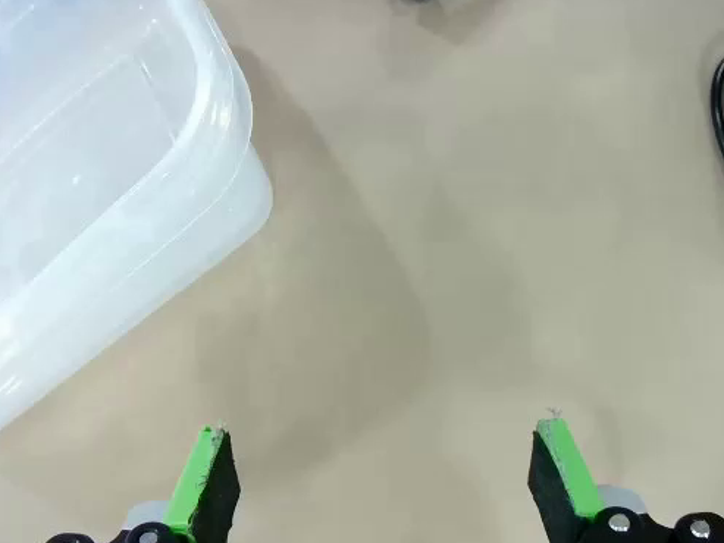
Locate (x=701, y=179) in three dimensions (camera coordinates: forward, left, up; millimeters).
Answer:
(230, -172, 49)

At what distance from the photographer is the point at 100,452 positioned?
0.257 meters

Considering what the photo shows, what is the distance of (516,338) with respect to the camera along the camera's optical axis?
0.767ft

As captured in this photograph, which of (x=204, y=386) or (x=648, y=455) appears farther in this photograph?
(x=204, y=386)

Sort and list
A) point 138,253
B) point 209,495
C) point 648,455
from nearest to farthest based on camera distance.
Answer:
point 209,495 → point 138,253 → point 648,455

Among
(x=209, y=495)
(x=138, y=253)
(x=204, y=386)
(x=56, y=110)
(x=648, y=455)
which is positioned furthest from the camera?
(x=56, y=110)

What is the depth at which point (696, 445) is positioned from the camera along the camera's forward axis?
0.211 meters

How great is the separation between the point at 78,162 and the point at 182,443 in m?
0.173

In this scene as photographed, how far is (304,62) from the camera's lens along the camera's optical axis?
273 millimetres

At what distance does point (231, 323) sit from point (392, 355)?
8.1 centimetres

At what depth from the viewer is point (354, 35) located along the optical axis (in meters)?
0.271

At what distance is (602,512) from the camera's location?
9.4cm

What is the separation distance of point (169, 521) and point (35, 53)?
0.288 meters

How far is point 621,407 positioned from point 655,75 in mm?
175

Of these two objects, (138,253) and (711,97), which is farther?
(711,97)

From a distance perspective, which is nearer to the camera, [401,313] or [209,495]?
[209,495]

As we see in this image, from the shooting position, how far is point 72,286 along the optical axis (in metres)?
0.159

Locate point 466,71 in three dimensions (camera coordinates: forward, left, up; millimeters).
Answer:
(258, -53, 104)

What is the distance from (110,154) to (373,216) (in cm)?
15.7

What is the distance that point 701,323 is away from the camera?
0.722 feet

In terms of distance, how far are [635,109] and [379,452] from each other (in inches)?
8.44

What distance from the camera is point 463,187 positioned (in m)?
0.249

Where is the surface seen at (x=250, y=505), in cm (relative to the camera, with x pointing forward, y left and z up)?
(24.1, 5.6, -11.4)
